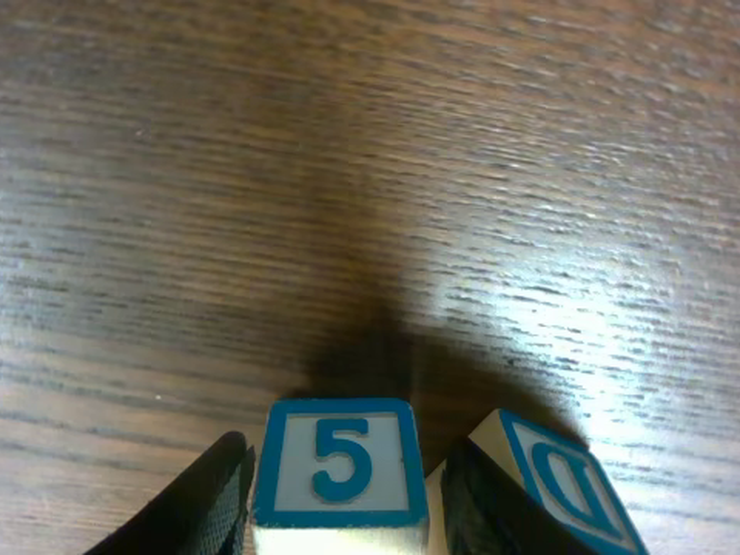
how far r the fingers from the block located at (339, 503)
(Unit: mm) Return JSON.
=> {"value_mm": 16}
